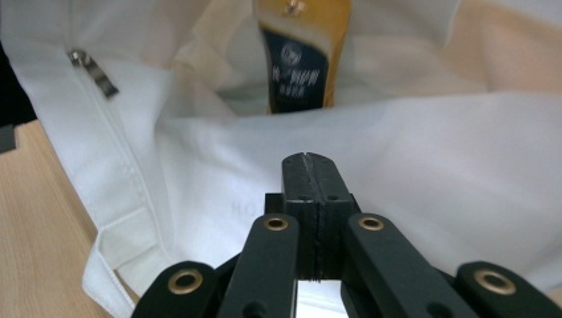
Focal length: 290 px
By my estimate, point <20, 182> is 10 inches from the camera.
Between the orange-and-blue package at <298, 60> and point <17, 133>, the lens is nearest to the orange-and-blue package at <298, 60>.
The camera sees point <208, 243> at a depth of 8 inches.
By my estimate, point <119, 297> is 7 inches from the camera.
The depth of point <43, 221> is 9 inches.
The segment joining the orange-and-blue package at <298, 60> and point <43, 221> has a length of 9 inches.
Relative to the camera, point <206, 166> sits at a depth of 8 inches.
